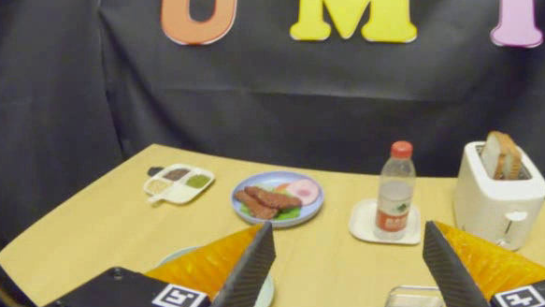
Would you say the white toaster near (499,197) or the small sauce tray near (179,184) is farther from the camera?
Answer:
small sauce tray
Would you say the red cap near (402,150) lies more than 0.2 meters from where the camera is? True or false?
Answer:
true
